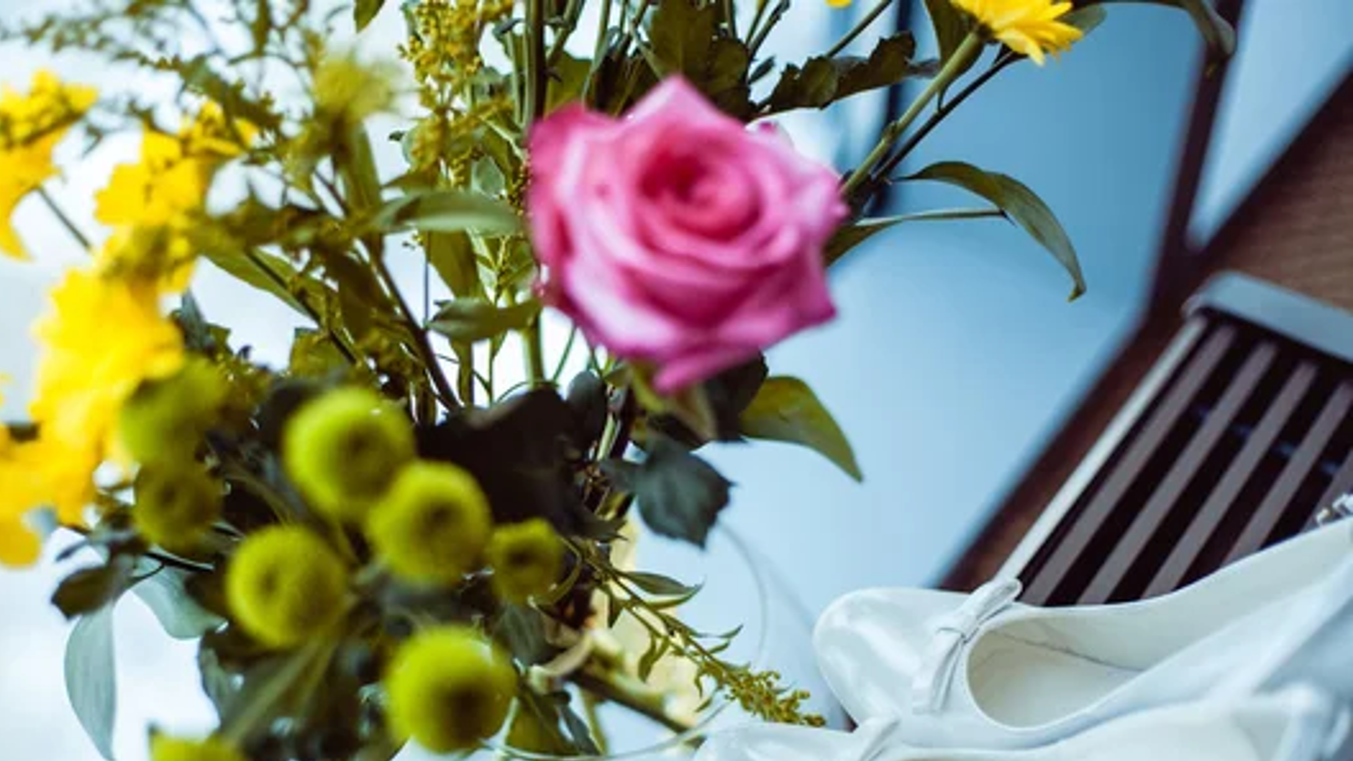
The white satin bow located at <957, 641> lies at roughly 78.5 centimeters from the camera.
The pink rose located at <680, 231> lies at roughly 52.2 centimeters from the camera.
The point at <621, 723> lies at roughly 76.6 centimeters from the camera.
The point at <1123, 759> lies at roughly 71.5 centimeters from the camera.
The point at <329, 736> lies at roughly 57.3 centimeters from the camera.
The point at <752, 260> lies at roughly 52.2 centimeters from the camera.
